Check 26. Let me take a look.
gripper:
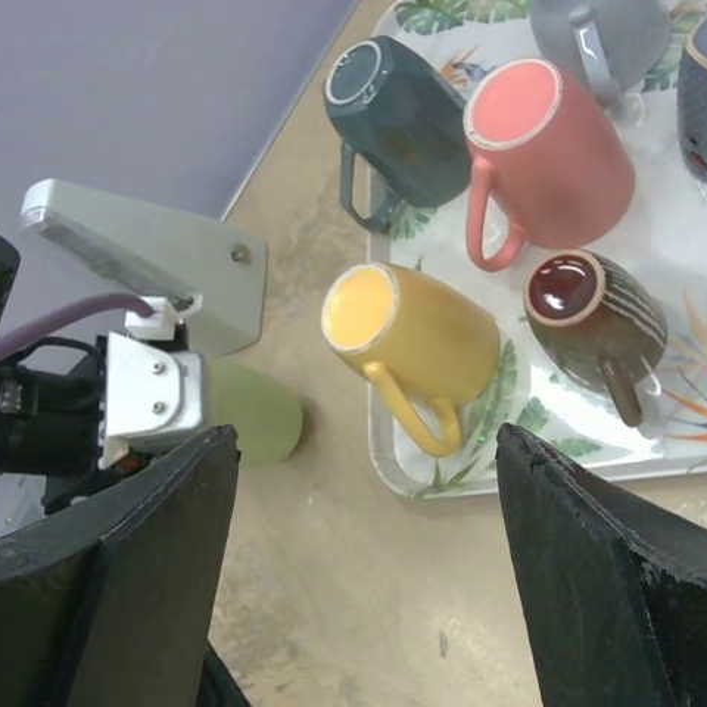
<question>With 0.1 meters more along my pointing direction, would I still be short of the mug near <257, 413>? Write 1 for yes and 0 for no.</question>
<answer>1</answer>
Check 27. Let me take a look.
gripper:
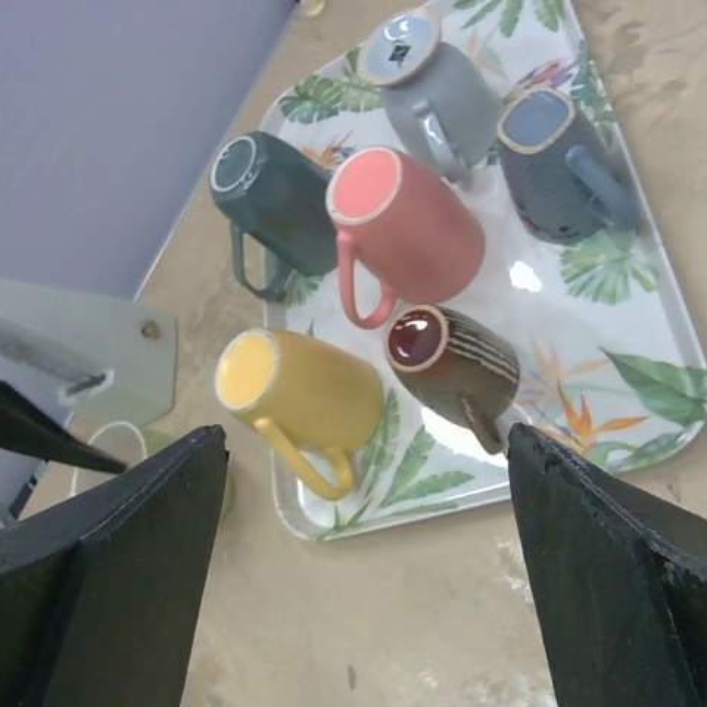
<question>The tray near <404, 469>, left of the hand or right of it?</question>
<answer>Right</answer>
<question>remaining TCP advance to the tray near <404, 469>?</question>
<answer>~0.169 meters</answer>
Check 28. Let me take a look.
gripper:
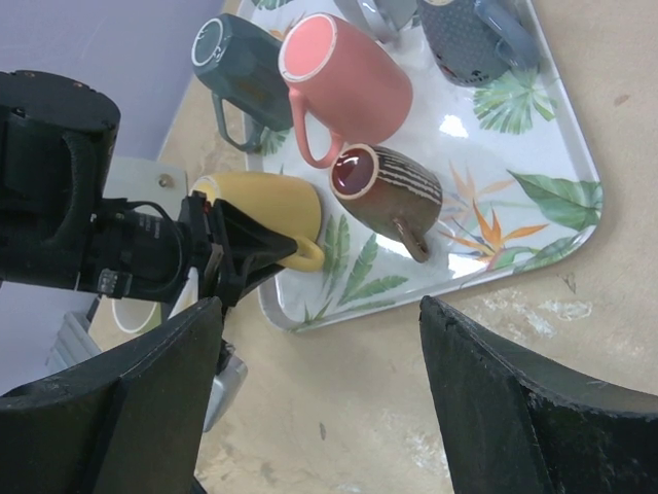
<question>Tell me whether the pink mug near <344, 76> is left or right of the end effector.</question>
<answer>Right</answer>
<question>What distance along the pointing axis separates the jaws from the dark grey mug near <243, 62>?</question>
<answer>~0.324 meters</answer>
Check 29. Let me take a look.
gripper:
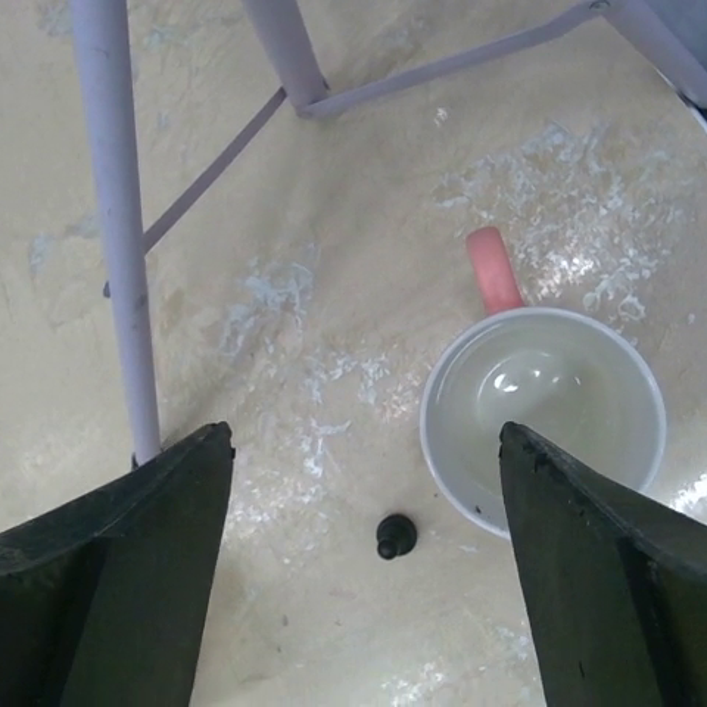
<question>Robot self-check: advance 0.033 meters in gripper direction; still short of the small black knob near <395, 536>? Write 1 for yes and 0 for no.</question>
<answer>1</answer>
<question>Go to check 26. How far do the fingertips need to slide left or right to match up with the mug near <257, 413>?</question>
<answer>Left 0.073 meters</answer>
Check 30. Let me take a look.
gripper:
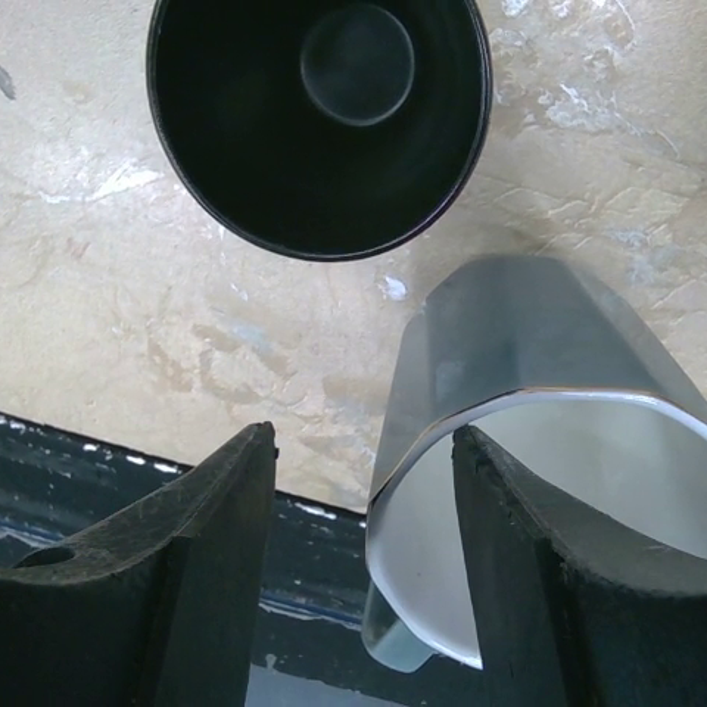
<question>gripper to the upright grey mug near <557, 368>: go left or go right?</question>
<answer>Right</answer>
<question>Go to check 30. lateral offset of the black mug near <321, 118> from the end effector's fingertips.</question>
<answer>Left 0.012 meters</answer>
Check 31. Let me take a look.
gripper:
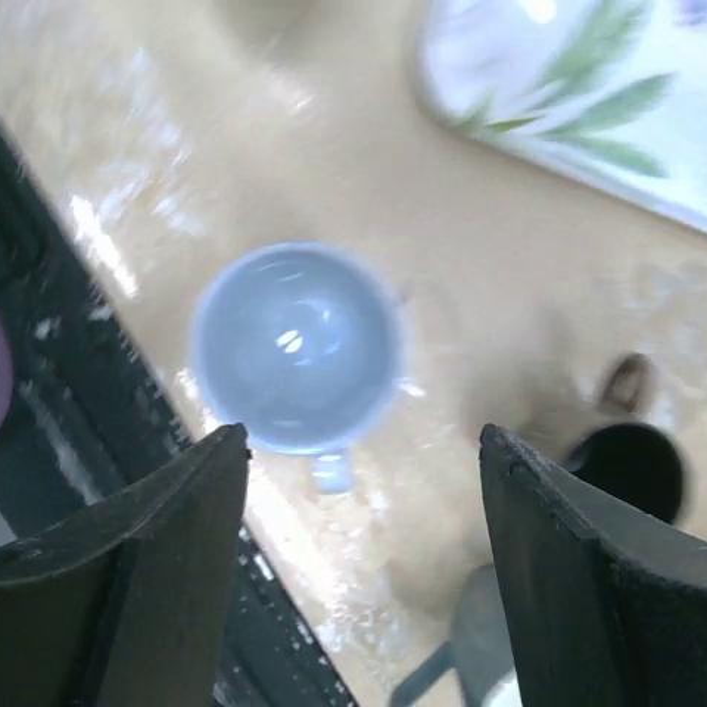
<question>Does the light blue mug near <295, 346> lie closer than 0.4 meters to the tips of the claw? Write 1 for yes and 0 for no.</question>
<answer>1</answer>
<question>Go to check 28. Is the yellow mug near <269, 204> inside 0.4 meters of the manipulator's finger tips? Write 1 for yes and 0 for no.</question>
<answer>1</answer>
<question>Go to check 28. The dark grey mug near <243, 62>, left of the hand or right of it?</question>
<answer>Left</answer>
